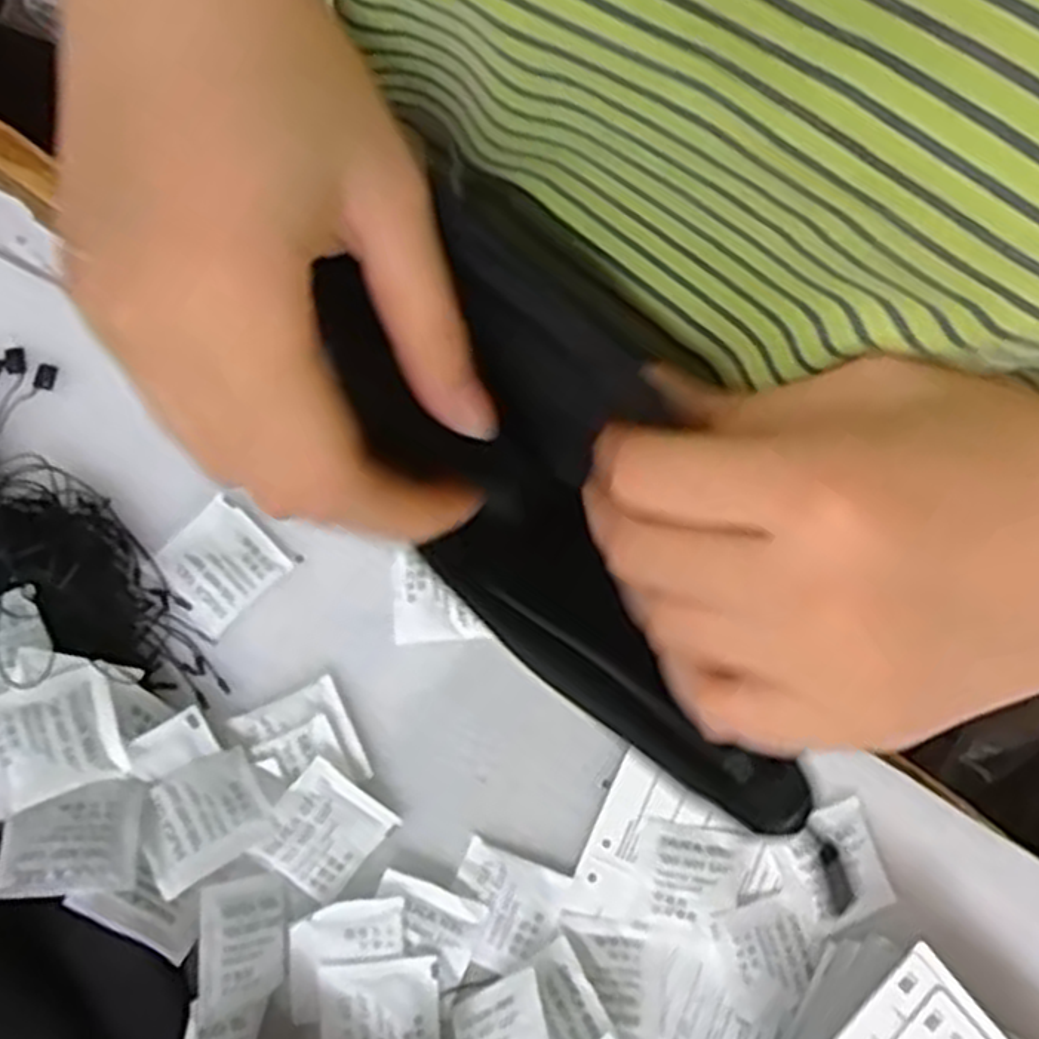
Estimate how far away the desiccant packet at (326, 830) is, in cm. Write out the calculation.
Edge pixels: (358, 786), (284, 878)
Physical size ~ 4.2 cm
Size in the image = sqrt((358 - 284)**2 + (878 - 786)**2) = 118 px
Focal length ~ 1040 px
Depth = focal length * physical size / size in the image = 1040 * 4.2 / 118 = 37.0 cm
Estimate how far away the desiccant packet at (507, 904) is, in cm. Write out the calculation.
Edge pixels: (525, 859), (476, 967)
Physical size ~ 4.3 cm
Size in the image = sqrt((525 - 476)**2 + (967 - 859)**2) = 119 px
Depth = focal length * physical size / size in the image = 1040 * 4.3 / 119 = 37.6 cm
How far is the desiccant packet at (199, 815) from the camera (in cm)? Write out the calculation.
Edge pixels: (143, 854), (260, 780)
Physical size ~ 4.7 cm
Size in the image = sqrt((260 - 143)**2 + (854 - 780)**2) = 138 px
Depth = focal length * physical size / size in the image = 1040 * 4.7 / 138 = 35.4 cm
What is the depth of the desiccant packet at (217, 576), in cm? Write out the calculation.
Edge pixels: (187, 621), (274, 540)
Physical size ~ 4.5 cm
Size in the image = sqrt((274 - 187)**2 + (621 - 540)**2) = 119 px
Depth = focal length * physical size / size in the image = 1040 * 4.5 / 119 = 39.3 cm
